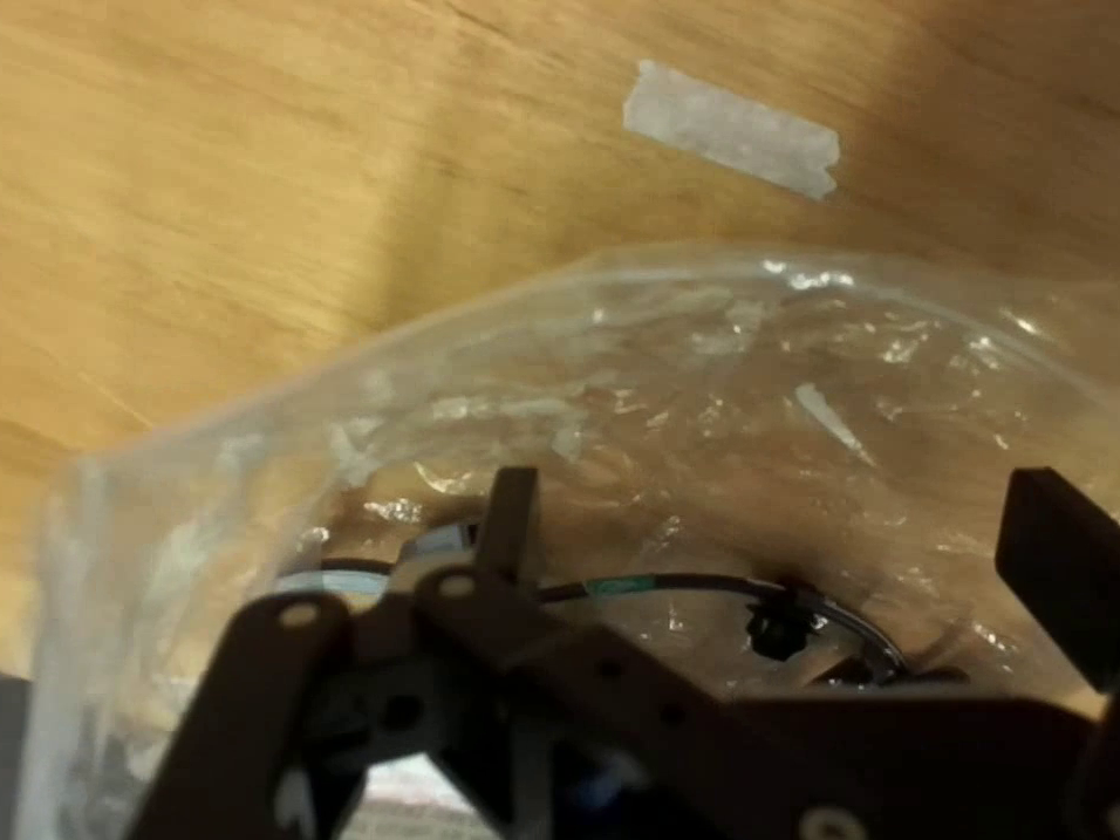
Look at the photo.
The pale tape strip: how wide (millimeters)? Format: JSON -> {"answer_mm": 13}
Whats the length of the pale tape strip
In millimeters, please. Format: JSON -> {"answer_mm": 41}
